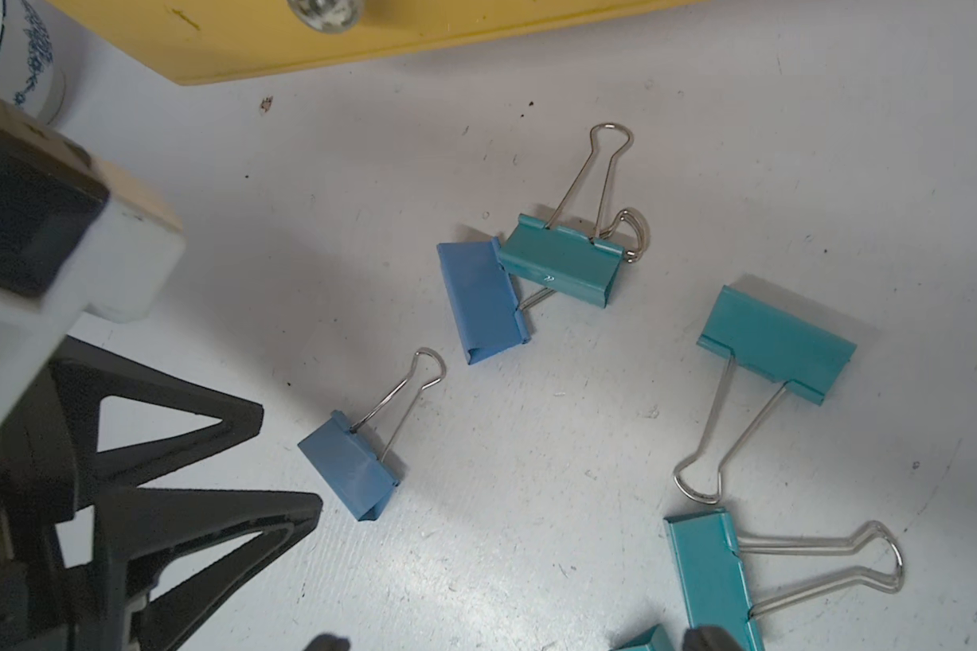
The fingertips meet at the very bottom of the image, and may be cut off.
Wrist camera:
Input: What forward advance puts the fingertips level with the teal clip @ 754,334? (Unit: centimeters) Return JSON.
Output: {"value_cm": 12.3}
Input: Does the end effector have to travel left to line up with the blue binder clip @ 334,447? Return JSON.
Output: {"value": true}
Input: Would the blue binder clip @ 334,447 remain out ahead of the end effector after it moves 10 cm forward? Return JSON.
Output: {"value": true}
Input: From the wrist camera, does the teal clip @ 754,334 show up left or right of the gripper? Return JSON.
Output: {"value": "right"}
